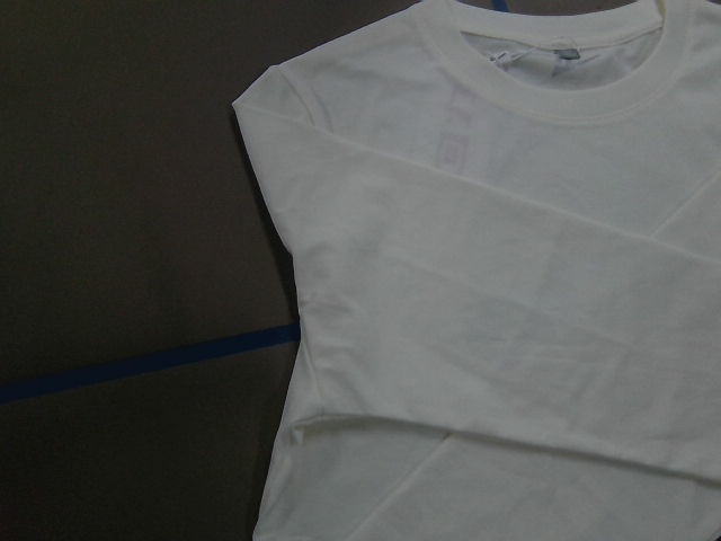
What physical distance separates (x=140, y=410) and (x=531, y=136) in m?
0.288

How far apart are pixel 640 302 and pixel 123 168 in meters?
0.320

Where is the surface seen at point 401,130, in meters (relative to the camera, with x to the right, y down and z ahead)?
(0.026, -0.091, 0.334)

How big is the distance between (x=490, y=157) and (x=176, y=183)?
19.6 centimetres

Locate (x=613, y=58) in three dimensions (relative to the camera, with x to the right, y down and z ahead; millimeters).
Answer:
(177, -151, 366)

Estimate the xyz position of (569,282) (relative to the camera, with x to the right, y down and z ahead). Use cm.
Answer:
(12.6, 0.5, 31.6)

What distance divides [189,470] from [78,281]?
121 millimetres

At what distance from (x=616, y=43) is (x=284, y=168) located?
25.4 cm

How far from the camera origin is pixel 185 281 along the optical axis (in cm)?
29.8

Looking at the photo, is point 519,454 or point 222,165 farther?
point 222,165

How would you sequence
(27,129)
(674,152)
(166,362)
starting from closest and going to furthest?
(166,362)
(27,129)
(674,152)

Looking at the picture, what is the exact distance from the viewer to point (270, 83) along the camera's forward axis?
1.090ft

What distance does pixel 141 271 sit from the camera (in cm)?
29.7

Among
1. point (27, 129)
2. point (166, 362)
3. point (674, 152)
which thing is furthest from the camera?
point (674, 152)

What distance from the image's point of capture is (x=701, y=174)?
0.343 meters

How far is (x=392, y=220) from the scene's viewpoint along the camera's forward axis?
314mm

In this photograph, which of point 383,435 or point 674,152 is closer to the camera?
point 383,435

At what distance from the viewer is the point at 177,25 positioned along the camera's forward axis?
33.9cm

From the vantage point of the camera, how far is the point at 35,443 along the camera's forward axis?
269mm

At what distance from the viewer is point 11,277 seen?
288 millimetres

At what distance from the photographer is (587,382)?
0.986ft

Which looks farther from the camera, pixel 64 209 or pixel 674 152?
pixel 674 152

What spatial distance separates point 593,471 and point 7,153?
1.250 ft
